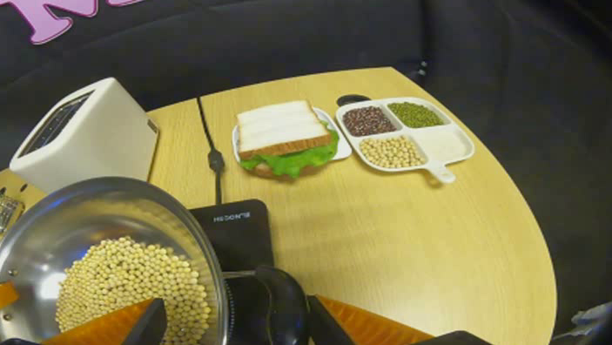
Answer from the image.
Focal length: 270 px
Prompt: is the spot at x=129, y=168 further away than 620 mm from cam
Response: no

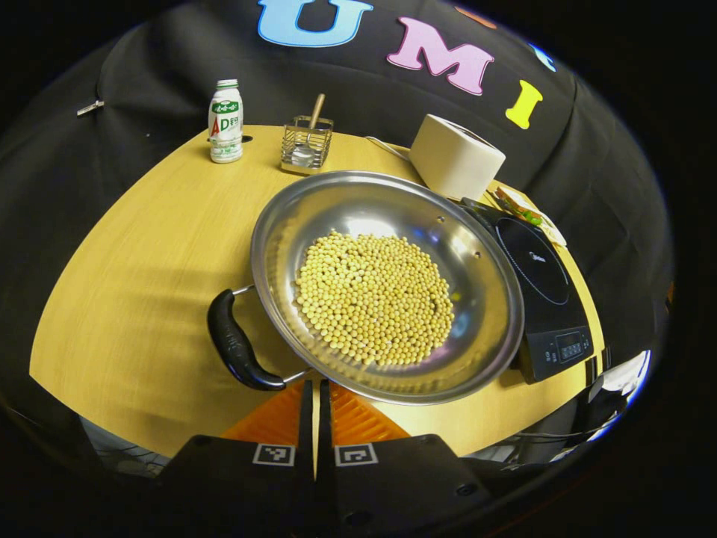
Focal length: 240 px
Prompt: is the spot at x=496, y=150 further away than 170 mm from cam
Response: yes

